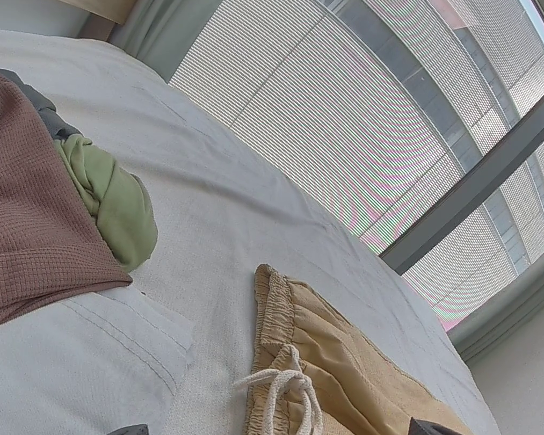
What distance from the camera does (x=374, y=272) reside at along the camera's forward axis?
852 mm

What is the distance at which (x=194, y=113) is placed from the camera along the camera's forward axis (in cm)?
82.0

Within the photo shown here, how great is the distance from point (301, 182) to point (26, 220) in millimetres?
1156

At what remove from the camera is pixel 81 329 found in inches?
4.20

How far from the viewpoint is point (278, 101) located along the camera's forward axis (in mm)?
1108

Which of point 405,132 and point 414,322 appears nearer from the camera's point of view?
point 414,322

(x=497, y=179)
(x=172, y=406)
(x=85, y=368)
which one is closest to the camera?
(x=85, y=368)

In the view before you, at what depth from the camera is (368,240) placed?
134.8 centimetres

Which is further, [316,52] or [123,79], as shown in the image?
[316,52]

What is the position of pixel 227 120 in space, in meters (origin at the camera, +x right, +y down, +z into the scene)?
(-0.179, -0.399, 1.132)

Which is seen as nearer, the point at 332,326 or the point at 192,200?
the point at 332,326

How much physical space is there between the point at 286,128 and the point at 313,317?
101.3 centimetres

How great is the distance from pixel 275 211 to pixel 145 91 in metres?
0.443

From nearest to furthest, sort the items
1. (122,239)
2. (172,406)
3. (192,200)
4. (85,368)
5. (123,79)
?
(85,368)
(172,406)
(122,239)
(192,200)
(123,79)

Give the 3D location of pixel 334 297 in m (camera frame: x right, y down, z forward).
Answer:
(0.104, 0.129, 0.433)

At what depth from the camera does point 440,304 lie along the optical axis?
1.478 meters

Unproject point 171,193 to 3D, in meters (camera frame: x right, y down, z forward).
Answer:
(-0.125, -0.033, 0.339)

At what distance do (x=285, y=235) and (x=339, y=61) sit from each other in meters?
0.882

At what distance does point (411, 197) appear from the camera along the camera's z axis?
4.132 ft

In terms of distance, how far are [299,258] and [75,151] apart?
35.9 cm

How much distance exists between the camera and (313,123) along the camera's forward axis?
3.754 ft

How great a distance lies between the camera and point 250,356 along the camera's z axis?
0.208 metres

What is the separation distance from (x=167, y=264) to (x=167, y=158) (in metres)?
0.223
